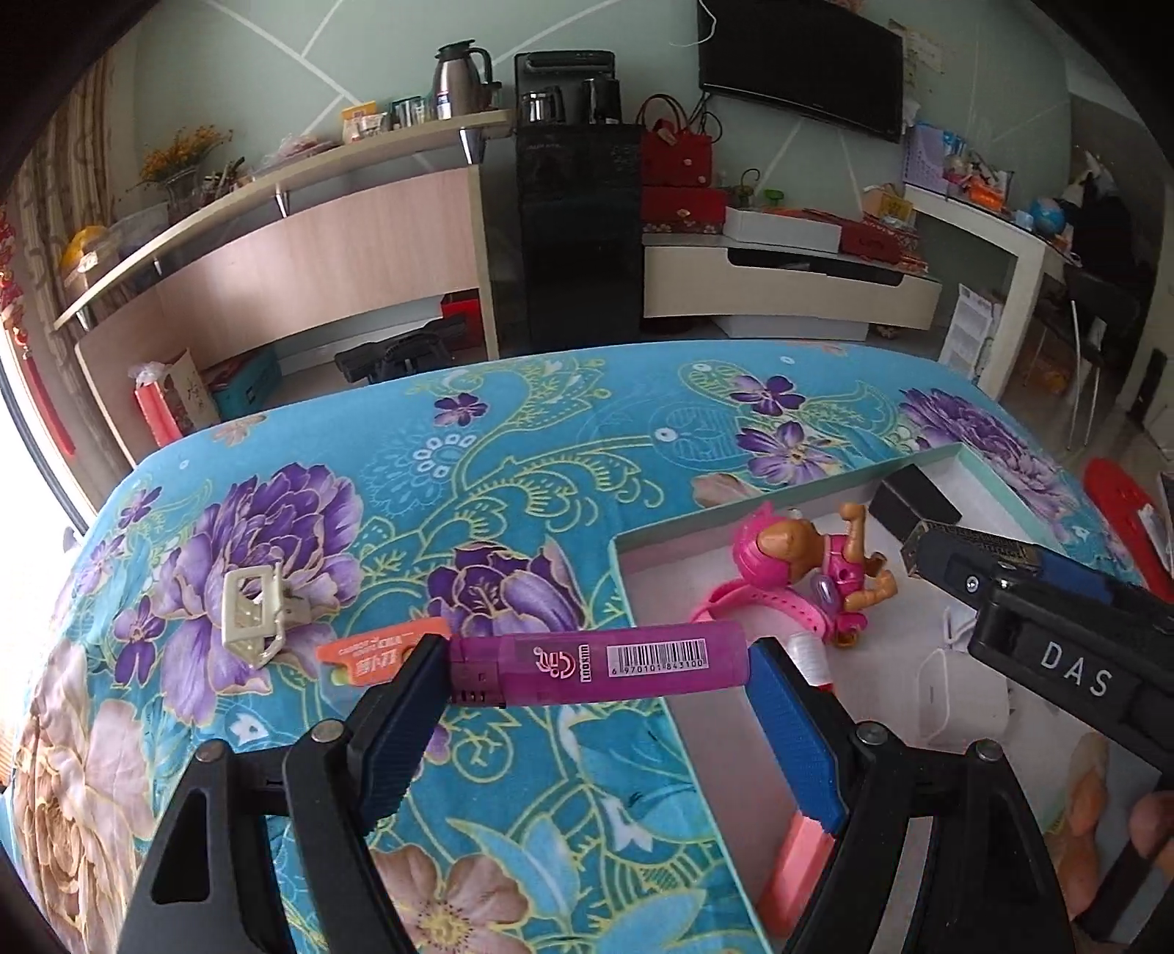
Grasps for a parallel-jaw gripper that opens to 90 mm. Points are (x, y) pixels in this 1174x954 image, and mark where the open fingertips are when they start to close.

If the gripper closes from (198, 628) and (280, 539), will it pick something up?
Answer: No

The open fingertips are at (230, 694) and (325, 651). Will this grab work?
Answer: No

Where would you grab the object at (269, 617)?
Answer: [[223, 671], [313, 569]]

